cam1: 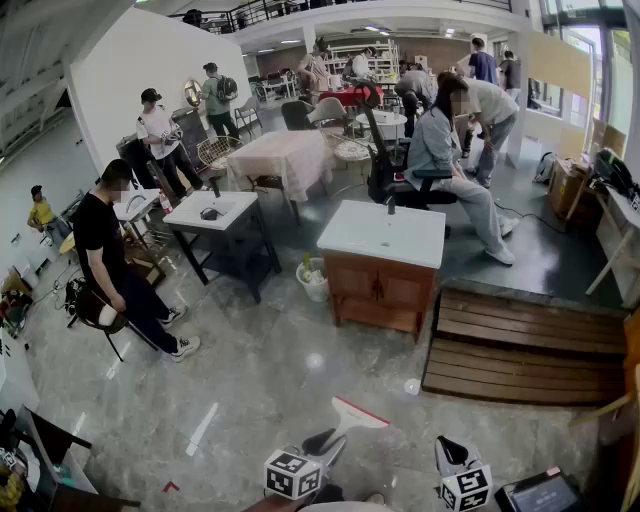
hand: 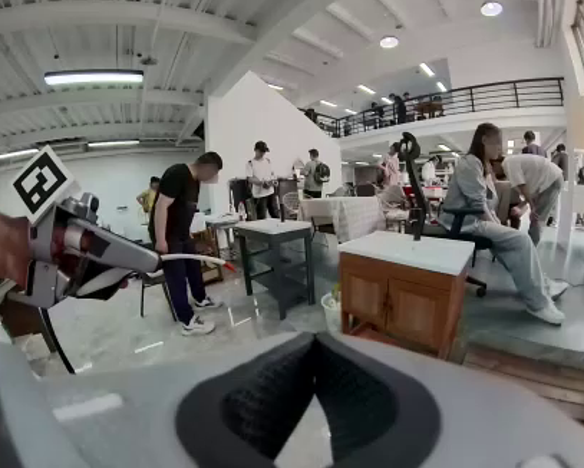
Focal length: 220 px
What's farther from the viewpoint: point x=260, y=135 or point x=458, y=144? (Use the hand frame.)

Point x=458, y=144.

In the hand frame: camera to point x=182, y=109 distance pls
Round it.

4.0 metres.

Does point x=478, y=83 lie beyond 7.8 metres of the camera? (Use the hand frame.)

No.

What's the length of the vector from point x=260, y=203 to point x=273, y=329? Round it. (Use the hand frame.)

2.5 metres.

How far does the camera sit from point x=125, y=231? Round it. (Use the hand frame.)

5.2 metres.

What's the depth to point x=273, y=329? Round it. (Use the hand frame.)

1.8 metres.

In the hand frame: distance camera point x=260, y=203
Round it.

3.8 metres.

